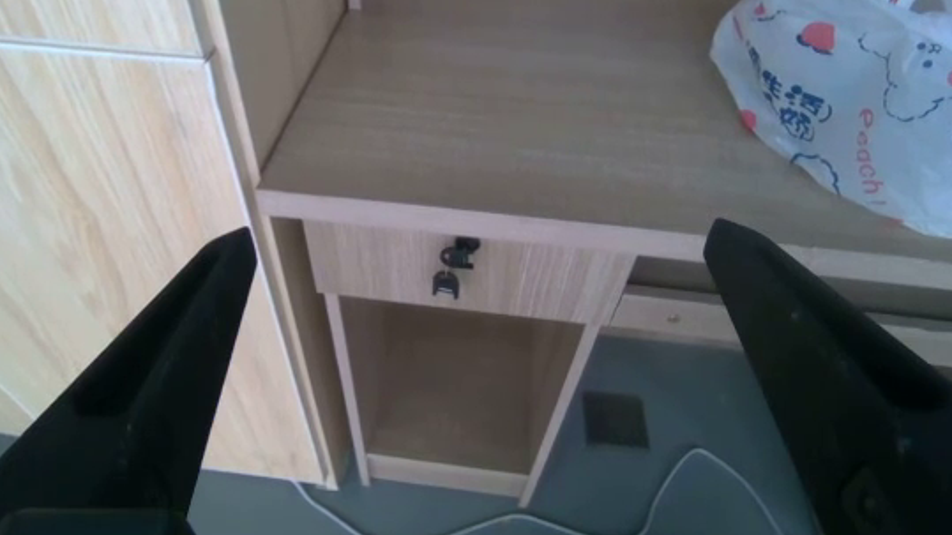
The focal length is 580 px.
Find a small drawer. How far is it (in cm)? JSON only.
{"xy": [532, 281], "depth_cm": 49.3}
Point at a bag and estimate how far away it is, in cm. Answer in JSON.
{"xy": [857, 73], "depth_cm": 39.1}
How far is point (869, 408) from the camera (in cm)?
8.4
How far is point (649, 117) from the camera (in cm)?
51.1
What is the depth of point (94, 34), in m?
0.362
